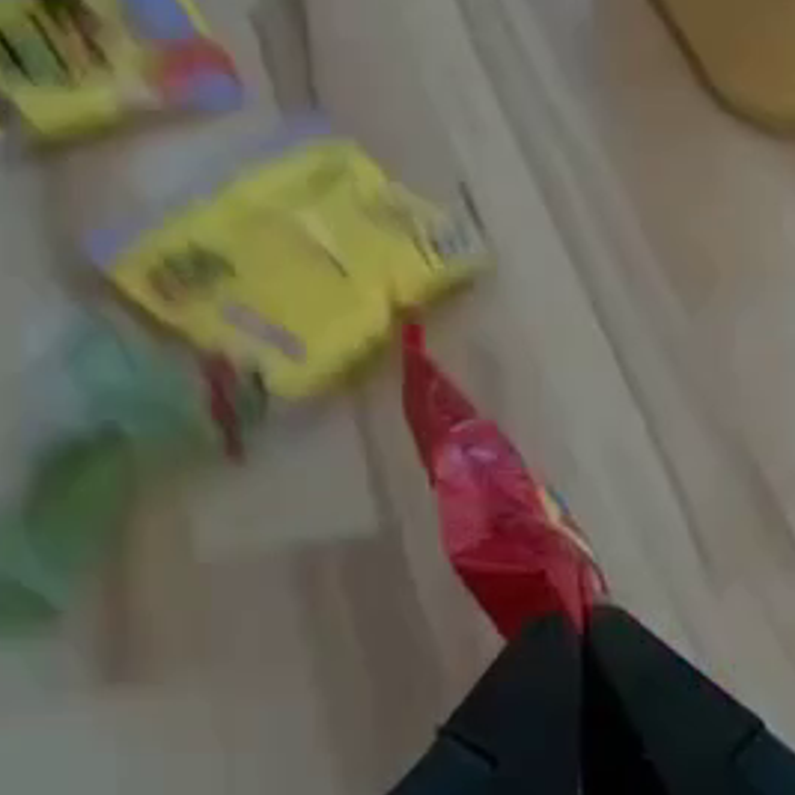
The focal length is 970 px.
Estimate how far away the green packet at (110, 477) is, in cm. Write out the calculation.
True size ≈ 7.1 cm
Opposite edges: (26, 639), (178, 349)
Size in the image = √((178 − 26)² + (639 − 349)²) = 327 px
Distance = focal length × true size / size in the image = 970 × 7.1 / 327 = 21.1 cm
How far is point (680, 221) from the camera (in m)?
0.288
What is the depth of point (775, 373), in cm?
25.9
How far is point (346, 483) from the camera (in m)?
0.225
